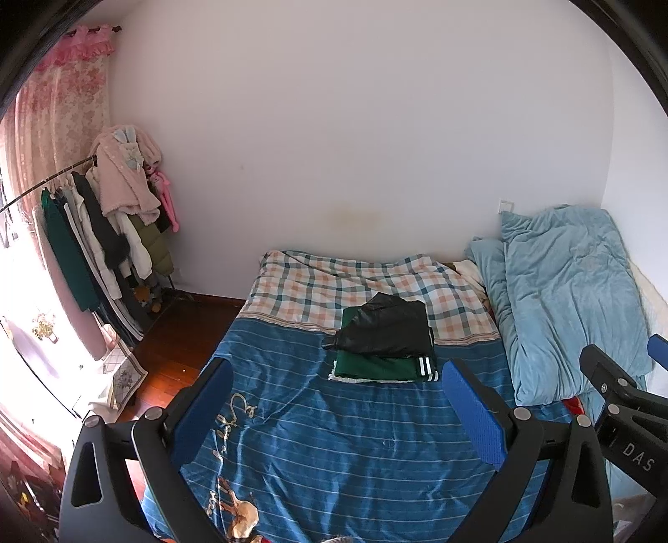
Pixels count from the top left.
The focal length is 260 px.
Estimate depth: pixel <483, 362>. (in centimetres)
78.3 cm
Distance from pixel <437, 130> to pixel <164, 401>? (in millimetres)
1934 mm
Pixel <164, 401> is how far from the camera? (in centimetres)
109.6 cm
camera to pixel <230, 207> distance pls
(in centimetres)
130.2 cm
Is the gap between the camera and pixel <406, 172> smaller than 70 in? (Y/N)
Y
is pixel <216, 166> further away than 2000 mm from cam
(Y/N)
N
